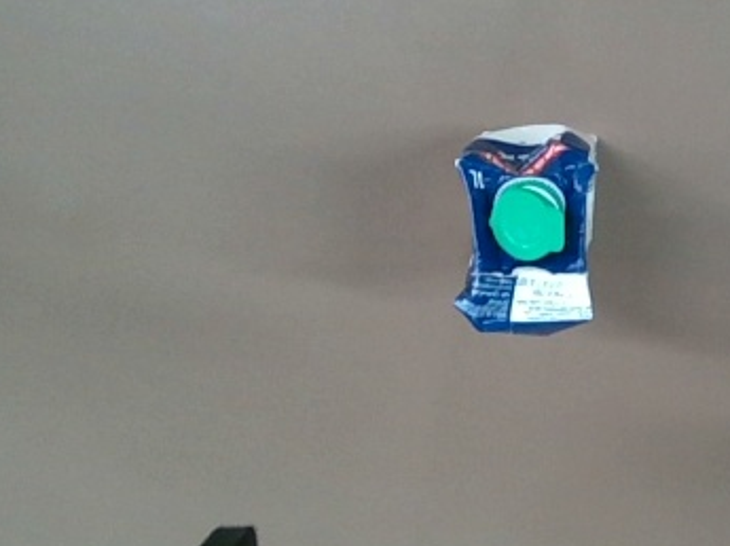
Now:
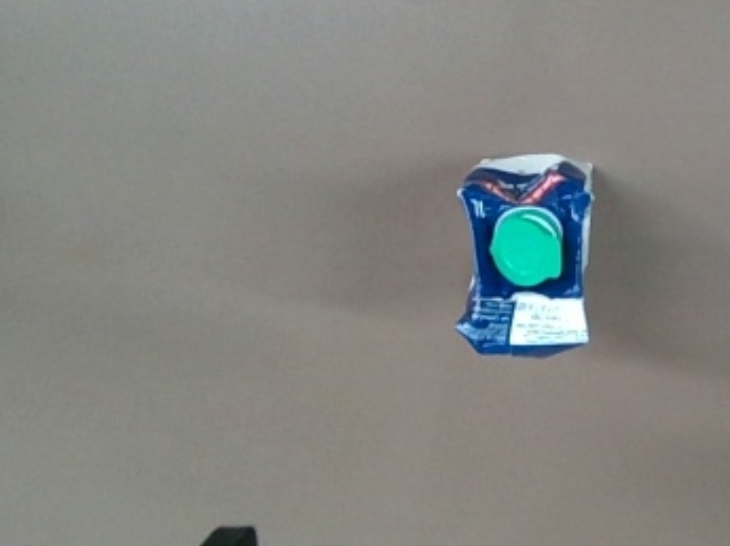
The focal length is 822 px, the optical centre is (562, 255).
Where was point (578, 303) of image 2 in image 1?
[582, 279]
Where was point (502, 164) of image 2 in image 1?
[503, 134]
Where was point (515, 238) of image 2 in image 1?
[515, 210]
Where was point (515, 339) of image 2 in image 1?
[516, 316]
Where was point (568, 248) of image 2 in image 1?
[571, 221]
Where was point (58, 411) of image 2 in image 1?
[50, 391]
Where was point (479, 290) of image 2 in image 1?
[478, 265]
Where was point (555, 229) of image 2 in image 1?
[557, 201]
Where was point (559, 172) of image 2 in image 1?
[562, 142]
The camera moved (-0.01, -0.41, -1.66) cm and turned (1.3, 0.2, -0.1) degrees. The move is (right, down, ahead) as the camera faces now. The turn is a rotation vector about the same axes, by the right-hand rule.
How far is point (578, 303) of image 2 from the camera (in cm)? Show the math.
Match in image 1: (582, 279)
Lens distortion: small
Without the rotation = (582, 279) rotated by (-1.3, -0.2, 0.1) degrees = (579, 298)
Disparity in y = 298 − 303 = -5 px, too small to triangulate
Estimated depth ≈ 36.3 cm
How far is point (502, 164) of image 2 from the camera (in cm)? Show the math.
Match in image 1: (503, 134)
Lens distortion: small
Without the rotation = (503, 134) rotated by (-1.3, -0.2, 0.1) degrees = (500, 153)
Disparity in y = 153 − 164 = -11 px
Pixels from centre = 153 − 255 = -102 px
Depth = (focal length × move down − pixels from centre × move ahead) ÷ disparity = (822 × (-0.41) − (-102) × (-1.66)) ÷ (-11) = (-337.02 − 169.32) ÷ (-11) = -506.34 ÷ (-11) = 46.0 cm
